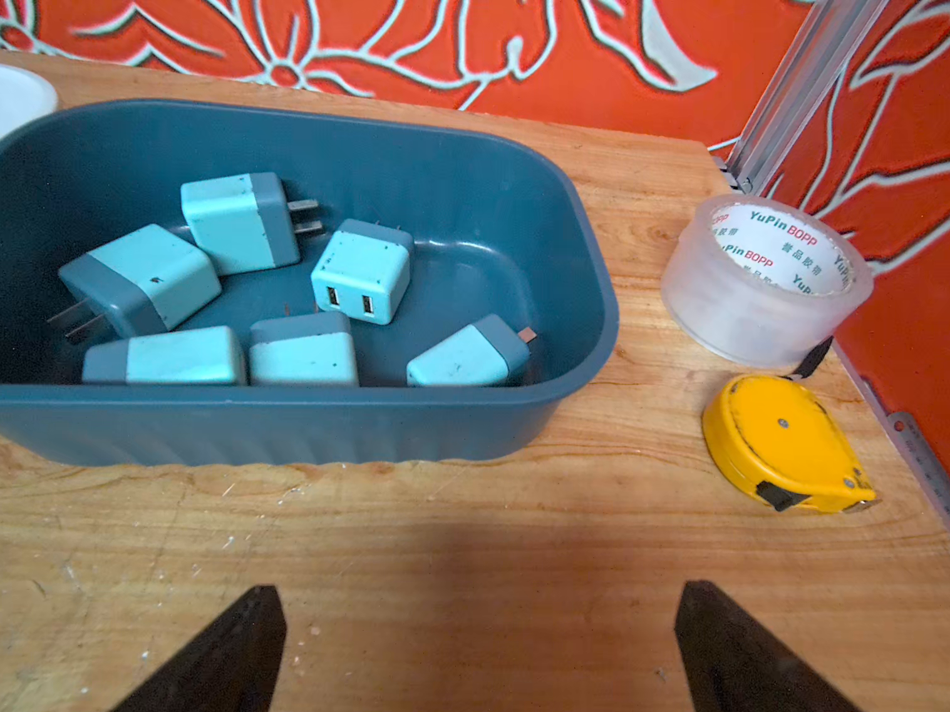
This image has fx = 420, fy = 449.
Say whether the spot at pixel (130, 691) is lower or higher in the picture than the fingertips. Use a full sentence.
The spot at pixel (130, 691) is lower in the picture.
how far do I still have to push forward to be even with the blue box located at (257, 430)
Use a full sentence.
The forward offset of the blue box located at (257, 430) from the gripper's fingertips along the gripper's pointing direction is 57 mm.
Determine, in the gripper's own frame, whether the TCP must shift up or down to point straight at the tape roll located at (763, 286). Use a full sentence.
To aim directly at the tape roll located at (763, 286), the end effector must shift, in its own frame, up.
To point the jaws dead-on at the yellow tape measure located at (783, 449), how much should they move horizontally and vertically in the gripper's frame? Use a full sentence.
The in-plane displacement from the gripper axis to the yellow tape measure located at (783, 449) amounts to 133 mm to the right and 26 mm down.
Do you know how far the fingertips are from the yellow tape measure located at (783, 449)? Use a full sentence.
The yellow tape measure located at (783, 449) is located 163 mm from the end effector's fingertips.
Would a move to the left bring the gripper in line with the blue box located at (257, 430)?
yes
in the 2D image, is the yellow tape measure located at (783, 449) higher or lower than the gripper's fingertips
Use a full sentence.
In the 2D image, the yellow tape measure located at (783, 449) appears higher than the gripper's fingertips.
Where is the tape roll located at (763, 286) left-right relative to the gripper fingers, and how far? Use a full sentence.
Seen from the wrist camera, the tape roll located at (763, 286) is offset from the fingertips by 144 mm to the right.
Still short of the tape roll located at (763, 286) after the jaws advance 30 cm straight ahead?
no
